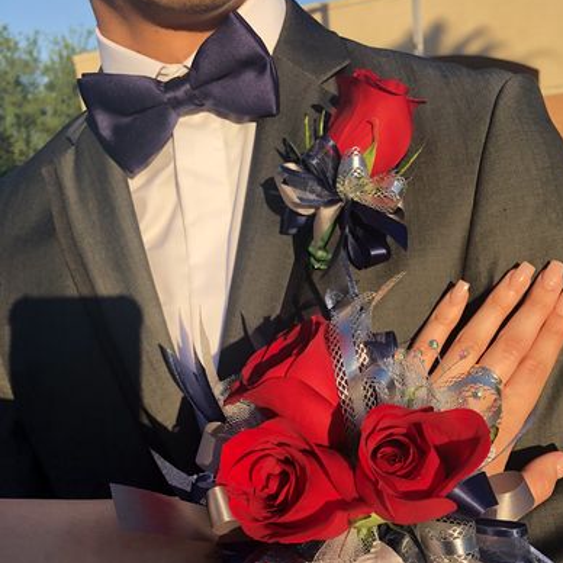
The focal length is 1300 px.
Question: Estimate the depth separation of the white dress shirt at column 195, row 193 relative to the spot at pixel column 369, row 499.
A) 20.6 cm B) 10.9 cm
Answer: A)

Question: If I'm looking through this camera, how far away is the navy blue ribbon at column 351, row 215?
A) 102.2 cm B) 156.5 cm C) 66.7 cm D) 239.8 cm
Answer: C)

Question: From this vantage point, how far off is the navy blue bow tie?
A) 289.0 cm B) 75.4 cm C) 147.6 cm D) 38.5 cm
Answer: B)

Question: Say whether the spot at pixel column 100, row 386 is located less than 60 cm from the camera that shot this.
A) Yes B) No
Answer: B)

Question: What distance is the spot at pixel column 540, row 241 from the camera at?
A) 66.3 cm B) 34.2 cm
Answer: A)

Question: depth from camera for the spot at pixel column 288, row 90
A) 17.8 cm B) 36.3 cm C) 73.9 cm
Answer: C)

